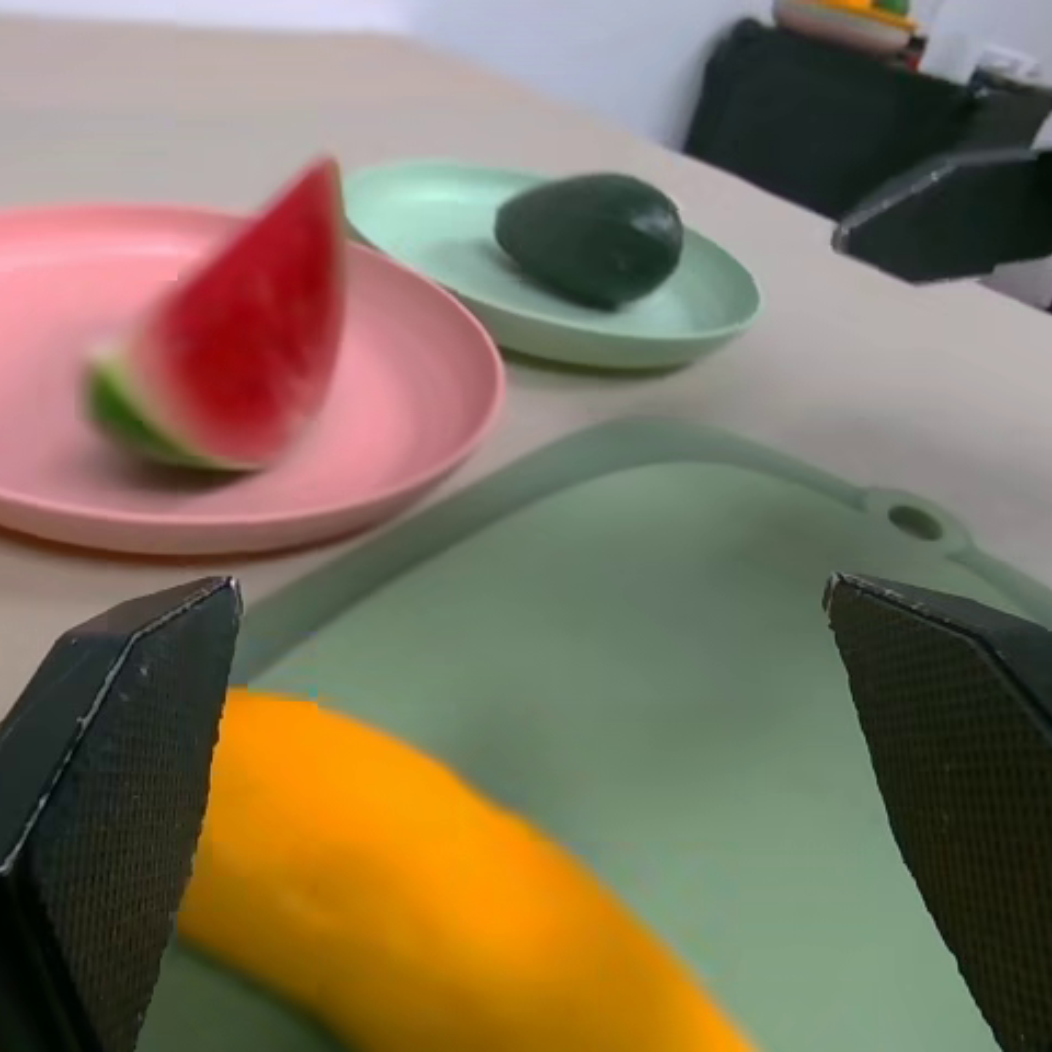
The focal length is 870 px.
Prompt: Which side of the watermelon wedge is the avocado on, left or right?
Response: Right.

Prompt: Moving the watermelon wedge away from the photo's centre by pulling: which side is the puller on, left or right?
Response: Left.

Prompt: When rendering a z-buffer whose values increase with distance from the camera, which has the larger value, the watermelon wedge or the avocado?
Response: The avocado.

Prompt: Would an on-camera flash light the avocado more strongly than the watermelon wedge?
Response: No.

